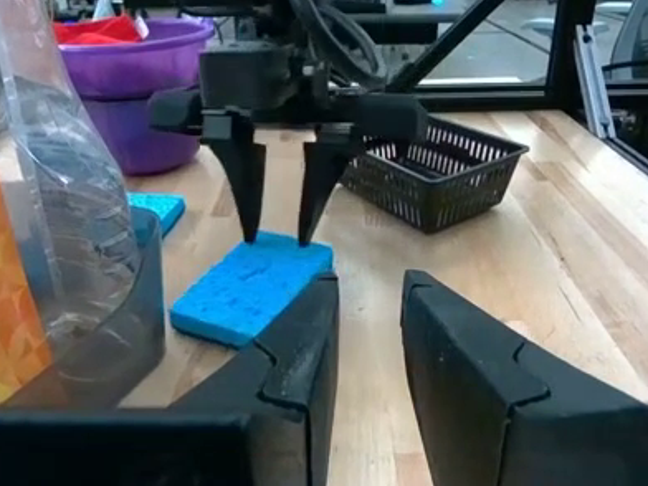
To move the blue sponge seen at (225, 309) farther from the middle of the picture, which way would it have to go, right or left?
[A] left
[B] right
A

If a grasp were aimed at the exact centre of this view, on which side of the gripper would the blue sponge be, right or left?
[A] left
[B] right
A

